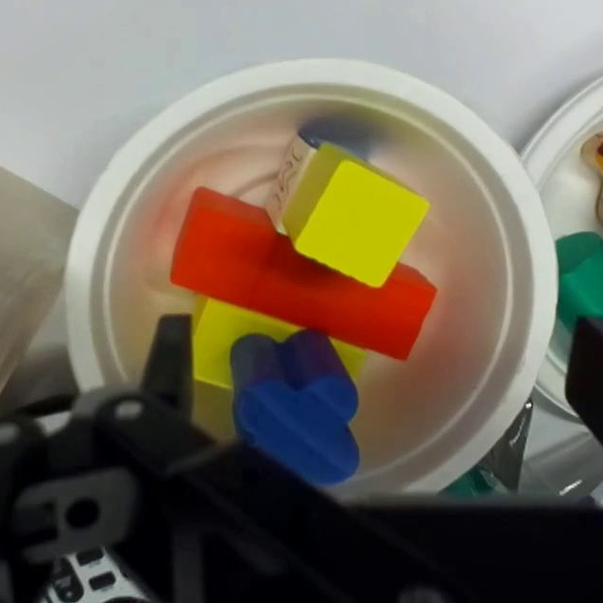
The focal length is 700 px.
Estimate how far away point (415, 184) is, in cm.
24.4
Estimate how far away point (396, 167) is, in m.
0.241
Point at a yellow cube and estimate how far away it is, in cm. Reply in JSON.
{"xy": [363, 222], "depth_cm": 20.2}
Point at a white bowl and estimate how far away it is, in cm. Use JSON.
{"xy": [533, 278], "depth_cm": 22.0}
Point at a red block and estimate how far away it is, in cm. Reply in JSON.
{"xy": [204, 244], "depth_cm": 23.0}
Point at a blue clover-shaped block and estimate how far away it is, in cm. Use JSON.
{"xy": [299, 421], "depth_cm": 20.2}
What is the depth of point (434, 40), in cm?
25.8
